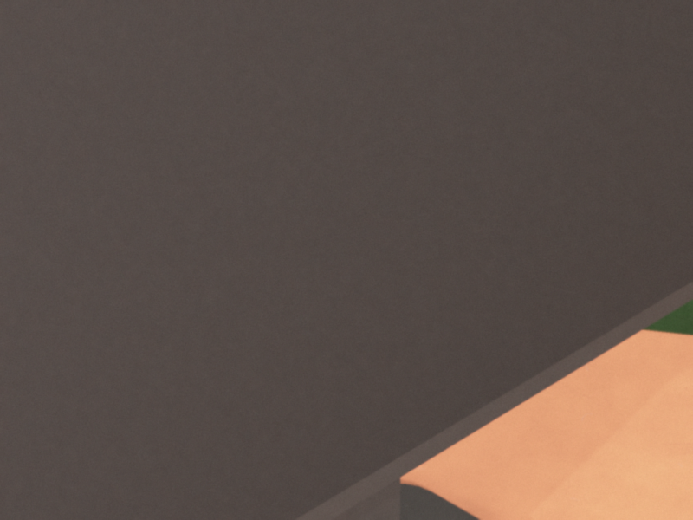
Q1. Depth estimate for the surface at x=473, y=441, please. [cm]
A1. Seen from the camera, the surface at x=473, y=441 lies at a depth of 95.8 cm.

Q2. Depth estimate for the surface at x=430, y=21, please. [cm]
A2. Seen from the camera, the surface at x=430, y=21 lies at a depth of 67.6 cm.

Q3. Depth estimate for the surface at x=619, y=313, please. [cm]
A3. Seen from the camera, the surface at x=619, y=313 lies at a depth of 84.4 cm.

